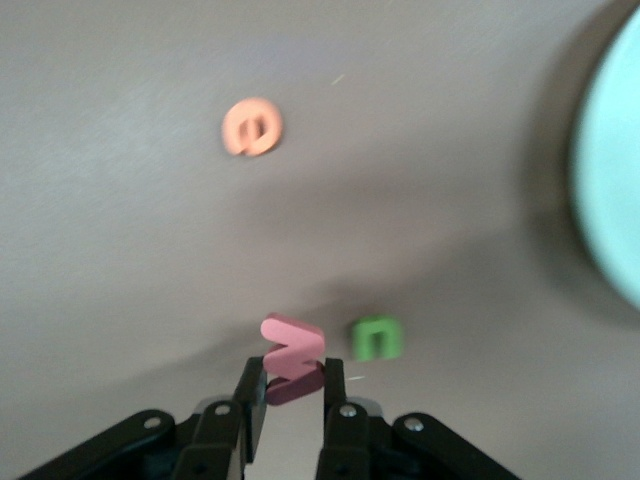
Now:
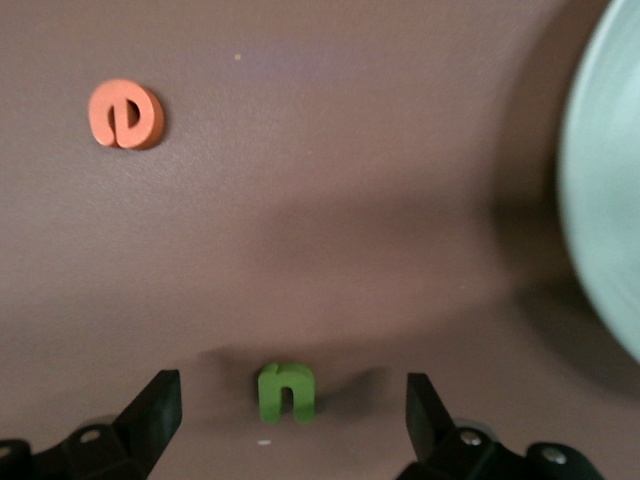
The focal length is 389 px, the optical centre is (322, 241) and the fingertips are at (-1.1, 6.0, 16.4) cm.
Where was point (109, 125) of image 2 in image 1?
[242, 137]
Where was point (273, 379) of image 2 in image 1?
[368, 327]
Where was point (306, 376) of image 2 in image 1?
[393, 322]
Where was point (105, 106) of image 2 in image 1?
[240, 122]
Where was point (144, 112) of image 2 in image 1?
[271, 126]
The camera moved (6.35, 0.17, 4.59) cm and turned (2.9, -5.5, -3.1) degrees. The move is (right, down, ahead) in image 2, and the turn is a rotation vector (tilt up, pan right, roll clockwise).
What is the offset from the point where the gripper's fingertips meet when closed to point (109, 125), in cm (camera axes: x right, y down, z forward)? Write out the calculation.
Same point in image 1: (242, 137)
Lens distortion: small
Without the rotation = (242, 137) rotated by (-2.9, 5.5, 3.1) degrees = (286, 156)
Shift in x = 286 − 109 = 177 px
Pixels from centre = 286 − 322 = -36 px
Depth = (focal length × move right − pixels from centre × move ahead) ÷ shift = (389 × 6.35 − (-36) × 4.59) ÷ 177 = (2470.15 − (-165.24)) ÷ 177 = 2635.39 ÷ 177 = 14.9 cm
Right of the camera ≈ -8.3 cm
Down from the camera ≈ -4.5 cm
Offset = (right, down, depth) − fingertips = (-8.3, -4.5, 14.9) − (-1.1, 6.0, 16.4) = (-7.2, -10.5, -1.5) cm
Would the fingertips close on that exact spot? no
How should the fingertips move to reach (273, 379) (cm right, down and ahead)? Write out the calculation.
Same point in image 1: (368, 327)
Lens distortion: small
Without the rotation = (368, 327) rotated by (-2.9, 5.5, 3.1) degrees = (402, 353)
Shift in x = 402 − 273 = 129 px
Pixels from centre = 402 − 322 = 80 px
Depth = (focal length × move right − pixels from centre × move ahead) ÷ shift = (389 × 6.35 − 80 × 4.59) ÷ 129 = (2470.15 − 367.2) ÷ 129 = 2102.95 ÷ 129 = 16.3 cm
Right of the camera = (x − centre x) × depth ÷ focal length = (273 − 322) × 16.3 ÷ 389 = -2.1 cm
Down from the camera = (y − centre y) × depth ÷ focal length = (379 − 241) × 16.3 ÷ 389 = 5.8 cm
Offset = (right, down, depth) − fingertips = (-2.1, 5.8, 16.3) − (-1.1, 6.0, 16.4) = (-1.0, -0.2, -0.1) cm
Would the fingertips close on that exact spot? yes
